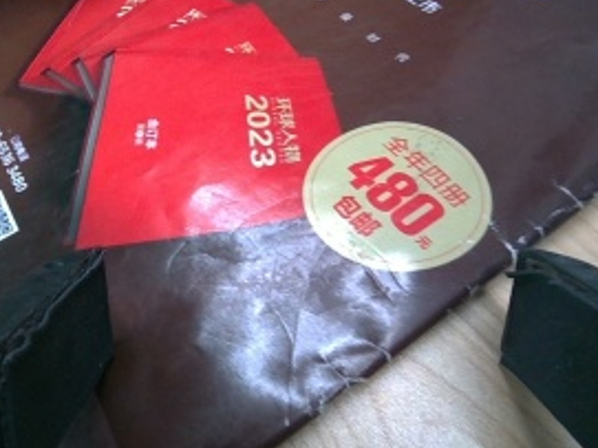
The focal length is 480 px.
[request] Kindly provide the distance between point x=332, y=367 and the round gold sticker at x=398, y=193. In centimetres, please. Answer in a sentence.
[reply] The segment joining point x=332, y=367 and the round gold sticker at x=398, y=193 has a length of 4.4 centimetres.
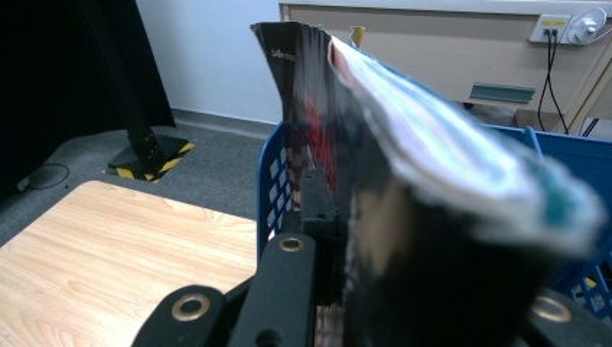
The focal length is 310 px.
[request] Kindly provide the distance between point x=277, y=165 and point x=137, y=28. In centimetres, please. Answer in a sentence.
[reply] The segment joining point x=277, y=165 and point x=137, y=28 has a length of 141.7 centimetres.
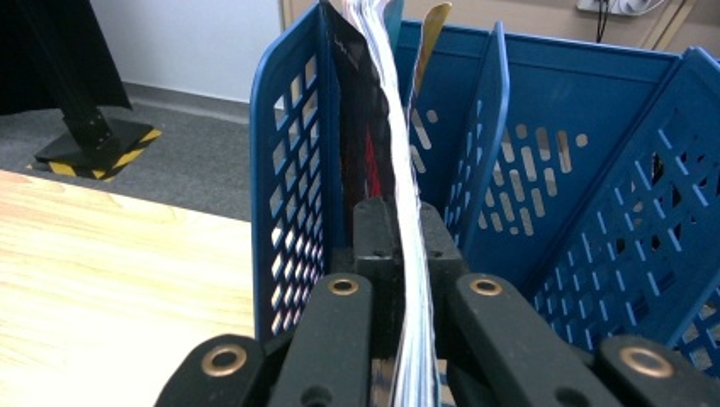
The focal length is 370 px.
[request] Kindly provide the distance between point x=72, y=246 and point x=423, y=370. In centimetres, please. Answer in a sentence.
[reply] The segment joining point x=72, y=246 and point x=423, y=370 has a length of 46.2 centimetres.
